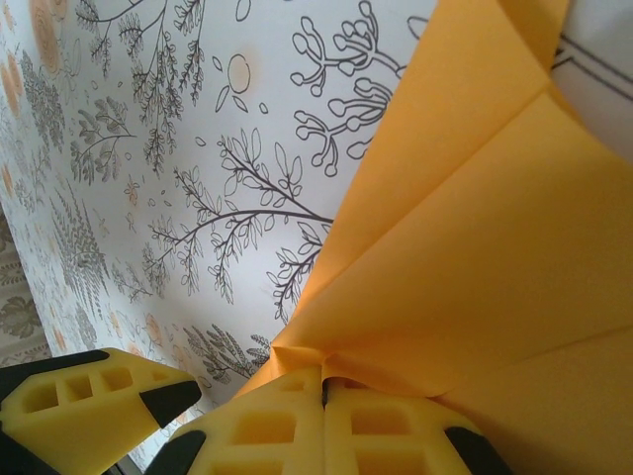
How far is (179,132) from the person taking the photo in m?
0.119

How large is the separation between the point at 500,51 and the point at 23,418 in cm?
16.2

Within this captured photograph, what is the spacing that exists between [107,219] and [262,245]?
136 mm

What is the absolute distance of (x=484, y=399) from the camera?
0.218 ft

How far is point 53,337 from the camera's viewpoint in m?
0.528

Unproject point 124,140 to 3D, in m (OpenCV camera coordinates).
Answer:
(-0.079, -0.039, 0.154)

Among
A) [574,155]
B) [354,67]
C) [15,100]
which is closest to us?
[574,155]

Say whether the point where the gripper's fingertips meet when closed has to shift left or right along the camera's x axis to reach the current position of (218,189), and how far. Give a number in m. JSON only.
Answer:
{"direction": "left", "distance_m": 0.030}

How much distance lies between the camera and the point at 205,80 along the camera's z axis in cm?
10.2

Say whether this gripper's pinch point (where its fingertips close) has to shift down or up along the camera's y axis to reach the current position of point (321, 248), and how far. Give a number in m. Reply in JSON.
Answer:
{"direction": "up", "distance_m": 0.033}

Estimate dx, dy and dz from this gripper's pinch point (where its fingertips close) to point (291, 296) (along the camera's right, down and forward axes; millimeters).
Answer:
(-8, -20, 6)

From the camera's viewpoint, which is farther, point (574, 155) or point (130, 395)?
point (130, 395)

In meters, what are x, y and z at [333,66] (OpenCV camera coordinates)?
(0.003, -0.031, 0.071)

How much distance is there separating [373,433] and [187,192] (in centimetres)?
9.2

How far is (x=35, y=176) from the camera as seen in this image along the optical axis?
31.6 cm

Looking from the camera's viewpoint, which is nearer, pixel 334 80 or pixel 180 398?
pixel 334 80

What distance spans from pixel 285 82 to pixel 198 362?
0.403ft

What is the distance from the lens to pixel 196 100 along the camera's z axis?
0.354 ft

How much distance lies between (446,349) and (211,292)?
8.8cm

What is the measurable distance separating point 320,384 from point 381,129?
0.168 ft

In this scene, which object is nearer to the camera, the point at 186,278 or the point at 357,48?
the point at 357,48

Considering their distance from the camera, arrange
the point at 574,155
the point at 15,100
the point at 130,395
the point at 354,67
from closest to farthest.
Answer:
the point at 574,155 → the point at 354,67 → the point at 130,395 → the point at 15,100

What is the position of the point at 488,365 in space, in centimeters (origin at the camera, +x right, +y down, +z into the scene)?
(2.8, 2.1, 6.4)

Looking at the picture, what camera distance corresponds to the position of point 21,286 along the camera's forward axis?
61.1 cm

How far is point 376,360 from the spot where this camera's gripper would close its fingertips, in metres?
0.022

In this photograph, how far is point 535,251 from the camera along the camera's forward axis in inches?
2.08

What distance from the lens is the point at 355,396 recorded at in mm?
73
